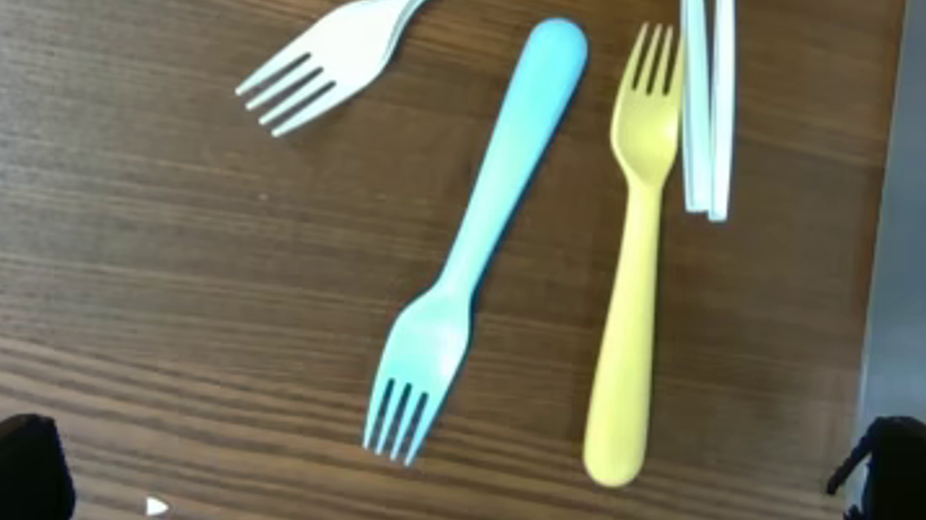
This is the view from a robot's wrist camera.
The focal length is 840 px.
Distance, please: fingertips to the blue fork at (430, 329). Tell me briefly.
roughly 18.5 centimeters
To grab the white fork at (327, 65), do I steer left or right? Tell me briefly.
Looks like left.
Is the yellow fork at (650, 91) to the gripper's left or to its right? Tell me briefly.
right
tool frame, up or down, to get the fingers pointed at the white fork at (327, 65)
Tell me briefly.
It's down.
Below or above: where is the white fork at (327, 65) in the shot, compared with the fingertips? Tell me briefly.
The white fork at (327, 65) appears above the fingertips in the shot.
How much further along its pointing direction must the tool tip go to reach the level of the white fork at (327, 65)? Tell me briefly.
The white fork at (327, 65): 19.6 centimeters.
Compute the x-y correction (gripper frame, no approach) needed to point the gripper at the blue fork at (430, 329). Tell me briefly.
Go 1.2 centimeters to the left and 10.1 centimeters down.
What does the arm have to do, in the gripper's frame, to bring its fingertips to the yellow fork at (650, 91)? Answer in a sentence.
Go 6.6 centimeters to the right, 4.0 centimeters down and 21.3 centimeters forward.
